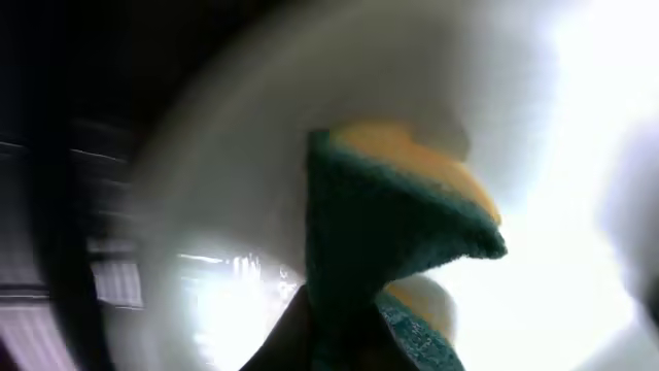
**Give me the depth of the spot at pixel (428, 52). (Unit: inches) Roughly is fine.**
Close to 3 in.

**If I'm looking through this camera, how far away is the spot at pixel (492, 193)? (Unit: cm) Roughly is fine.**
It's roughly 10 cm from the lens.

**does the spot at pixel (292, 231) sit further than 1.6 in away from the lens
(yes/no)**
yes

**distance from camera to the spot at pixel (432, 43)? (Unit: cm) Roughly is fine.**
9 cm.

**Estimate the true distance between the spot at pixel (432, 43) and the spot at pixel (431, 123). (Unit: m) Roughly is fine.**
Roughly 0.02 m in a straight line.

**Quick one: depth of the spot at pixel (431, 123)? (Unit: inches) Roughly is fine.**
4 in, roughly.

